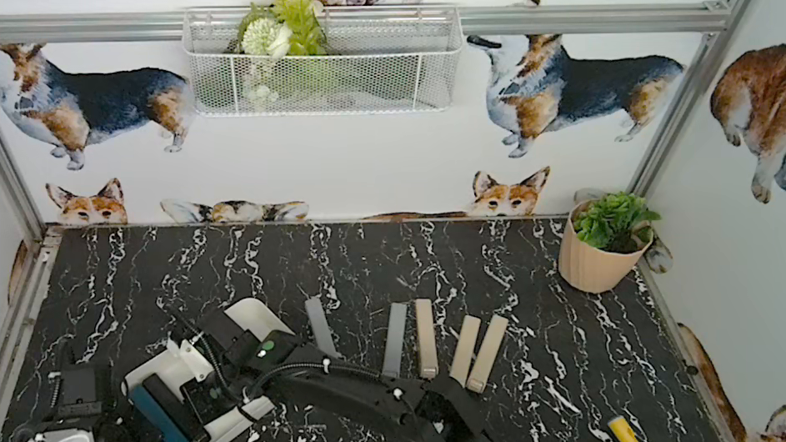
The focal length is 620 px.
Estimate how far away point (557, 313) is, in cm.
110.1
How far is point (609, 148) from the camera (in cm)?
115.7
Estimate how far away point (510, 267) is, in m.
1.17
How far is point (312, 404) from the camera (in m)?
0.70
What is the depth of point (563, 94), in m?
1.09
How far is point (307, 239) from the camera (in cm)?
122.4
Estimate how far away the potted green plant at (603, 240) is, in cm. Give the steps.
Opposite edges: (574, 287), (632, 193)
True size: about 18.5 cm
Apparent size = sqrt((632 - 574)^2 + (287 - 193)^2) = 110 px
Distance from the camera = focal length * true size / apparent size = 620 * 18.5 / 110 = 104.3 cm
